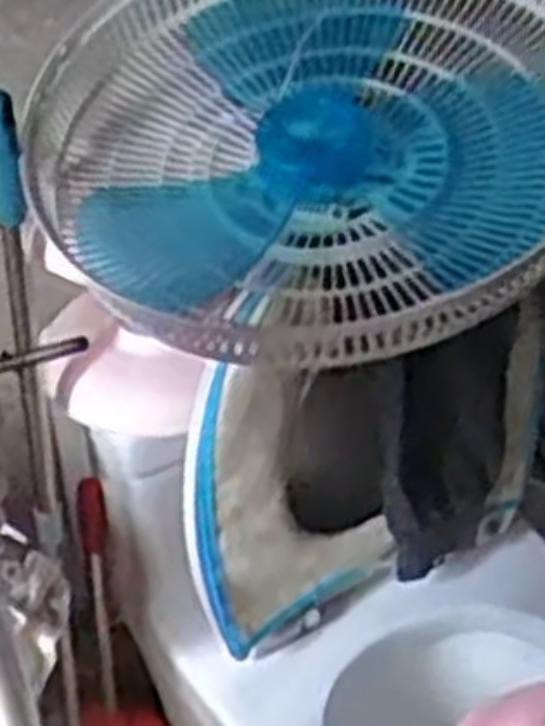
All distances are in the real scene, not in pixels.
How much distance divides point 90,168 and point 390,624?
0.567 m

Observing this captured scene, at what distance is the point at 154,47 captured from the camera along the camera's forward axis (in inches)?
44.38

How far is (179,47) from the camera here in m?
1.127

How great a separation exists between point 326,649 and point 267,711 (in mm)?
87

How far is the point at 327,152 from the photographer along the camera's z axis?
3.391 ft

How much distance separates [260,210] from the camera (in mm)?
1020

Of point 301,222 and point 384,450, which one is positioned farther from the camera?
point 384,450

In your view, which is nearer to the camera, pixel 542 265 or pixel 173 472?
pixel 542 265

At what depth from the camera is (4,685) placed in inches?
32.06

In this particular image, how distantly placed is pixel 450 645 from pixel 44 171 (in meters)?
0.658

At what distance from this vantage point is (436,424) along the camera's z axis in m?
1.276

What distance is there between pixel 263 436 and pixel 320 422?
0.187 meters

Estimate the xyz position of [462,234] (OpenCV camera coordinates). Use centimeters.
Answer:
(13.6, -9.2, 97.2)

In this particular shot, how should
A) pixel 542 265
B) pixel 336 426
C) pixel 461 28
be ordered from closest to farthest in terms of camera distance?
pixel 542 265, pixel 461 28, pixel 336 426

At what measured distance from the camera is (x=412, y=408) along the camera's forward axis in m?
1.262

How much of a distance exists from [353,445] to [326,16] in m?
0.400

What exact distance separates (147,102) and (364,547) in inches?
18.38

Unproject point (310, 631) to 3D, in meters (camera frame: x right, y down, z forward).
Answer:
(0.038, 0.268, 1.291)

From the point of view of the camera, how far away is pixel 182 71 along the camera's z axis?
1118mm

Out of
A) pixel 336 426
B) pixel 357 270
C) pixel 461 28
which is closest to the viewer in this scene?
pixel 357 270

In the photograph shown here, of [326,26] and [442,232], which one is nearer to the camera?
[442,232]

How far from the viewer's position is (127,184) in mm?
1039

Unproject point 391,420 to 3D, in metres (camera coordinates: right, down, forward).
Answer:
(0.114, 0.057, 1.268)
